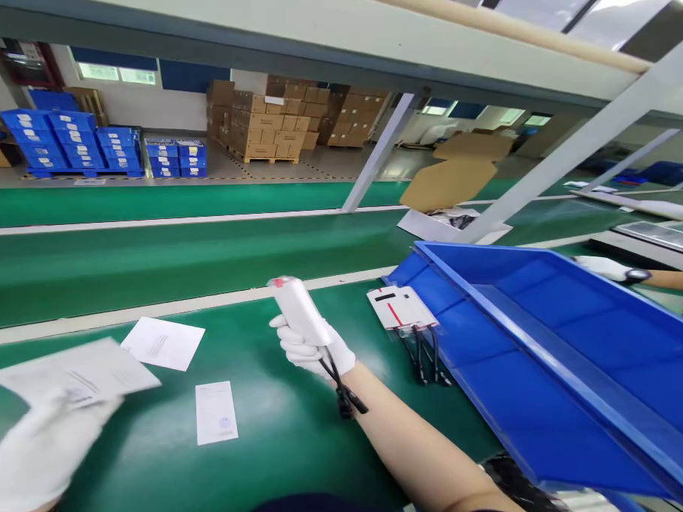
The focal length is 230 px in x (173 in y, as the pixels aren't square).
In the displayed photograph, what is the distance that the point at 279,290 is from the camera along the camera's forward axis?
0.345 metres

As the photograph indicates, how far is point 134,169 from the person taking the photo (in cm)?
210.1

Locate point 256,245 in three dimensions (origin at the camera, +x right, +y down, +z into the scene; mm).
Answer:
(-257, -43, 705)

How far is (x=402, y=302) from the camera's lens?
1.998 feet

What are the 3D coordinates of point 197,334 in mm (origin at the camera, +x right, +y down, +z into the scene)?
(-259, 200, 382)

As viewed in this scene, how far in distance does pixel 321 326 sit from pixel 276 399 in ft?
0.642

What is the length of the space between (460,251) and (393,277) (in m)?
0.162

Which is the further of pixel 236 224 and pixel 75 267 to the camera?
pixel 236 224

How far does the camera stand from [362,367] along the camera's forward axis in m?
0.377

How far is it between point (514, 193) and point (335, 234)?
18.55 inches

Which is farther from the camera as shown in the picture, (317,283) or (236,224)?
(236,224)

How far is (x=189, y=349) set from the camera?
1.165ft

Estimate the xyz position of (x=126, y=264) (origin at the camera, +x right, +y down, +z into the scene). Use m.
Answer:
(-0.515, 0.030, 0.439)

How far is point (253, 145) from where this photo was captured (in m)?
3.227

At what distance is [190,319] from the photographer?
400 mm

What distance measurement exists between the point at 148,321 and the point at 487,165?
1.265 m

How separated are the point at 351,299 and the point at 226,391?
378 mm

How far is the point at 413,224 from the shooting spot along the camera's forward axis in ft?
3.414

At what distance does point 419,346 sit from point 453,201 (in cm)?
80.2

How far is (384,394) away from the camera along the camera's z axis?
0.371 m
